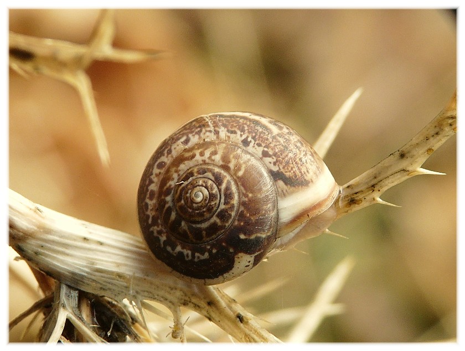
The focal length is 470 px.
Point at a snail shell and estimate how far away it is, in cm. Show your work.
Position in the image: (228, 194)
Edges: (142, 233), (315, 152)
Size in the image = √((315 - 142)² + (233 - 152)²) = 191 px
Real size ≈ 1.5 cm
Distance from the camera = focal length · real size / size in the image = 470 · 1.5 / 191 = 3.7 cm
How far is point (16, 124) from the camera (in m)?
0.05
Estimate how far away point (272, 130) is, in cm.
3.8
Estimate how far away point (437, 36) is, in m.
0.05
